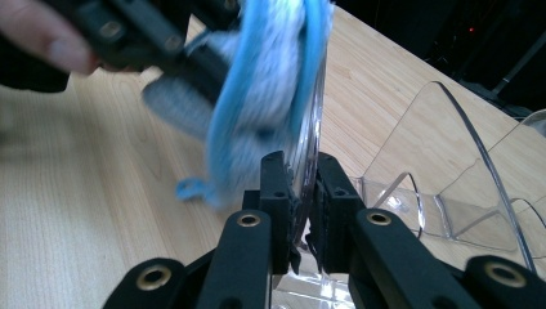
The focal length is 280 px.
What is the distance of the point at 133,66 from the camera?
117 millimetres

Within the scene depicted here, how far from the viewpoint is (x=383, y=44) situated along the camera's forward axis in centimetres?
51.0

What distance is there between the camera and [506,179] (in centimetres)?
31.6

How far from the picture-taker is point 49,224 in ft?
0.648

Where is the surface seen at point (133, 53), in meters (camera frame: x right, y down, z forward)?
(-0.055, -0.040, 0.110)

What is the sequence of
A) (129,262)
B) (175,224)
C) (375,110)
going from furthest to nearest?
(375,110)
(175,224)
(129,262)

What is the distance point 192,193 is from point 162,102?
116 millimetres

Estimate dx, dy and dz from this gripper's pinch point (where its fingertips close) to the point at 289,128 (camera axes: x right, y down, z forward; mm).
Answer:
(-2, -17, 3)

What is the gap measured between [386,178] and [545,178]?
0.207 metres

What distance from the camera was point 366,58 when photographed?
46.2cm

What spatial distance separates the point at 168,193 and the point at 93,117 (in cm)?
12.0

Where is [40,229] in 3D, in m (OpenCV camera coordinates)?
(-0.162, 0.053, 0.194)

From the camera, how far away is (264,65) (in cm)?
12.0

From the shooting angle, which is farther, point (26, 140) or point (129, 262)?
point (26, 140)

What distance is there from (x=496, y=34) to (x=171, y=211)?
1764 millimetres

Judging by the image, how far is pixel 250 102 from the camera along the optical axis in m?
0.123

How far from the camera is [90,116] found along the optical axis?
0.896ft

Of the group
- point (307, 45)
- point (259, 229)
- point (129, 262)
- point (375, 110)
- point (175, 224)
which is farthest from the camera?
point (375, 110)

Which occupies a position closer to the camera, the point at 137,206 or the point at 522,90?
the point at 137,206

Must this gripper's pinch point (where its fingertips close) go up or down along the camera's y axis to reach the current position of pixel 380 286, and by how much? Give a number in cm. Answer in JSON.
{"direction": "down", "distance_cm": 2.0}

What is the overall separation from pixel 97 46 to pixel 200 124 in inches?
2.04

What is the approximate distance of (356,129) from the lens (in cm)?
33.0

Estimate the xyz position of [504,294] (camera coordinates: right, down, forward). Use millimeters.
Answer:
(40, 24, 49)

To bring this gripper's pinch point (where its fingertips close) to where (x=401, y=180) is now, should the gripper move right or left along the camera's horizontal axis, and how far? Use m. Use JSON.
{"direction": "right", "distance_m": 0.122}

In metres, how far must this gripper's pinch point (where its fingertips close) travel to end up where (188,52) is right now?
0.065

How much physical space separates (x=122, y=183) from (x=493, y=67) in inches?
88.91
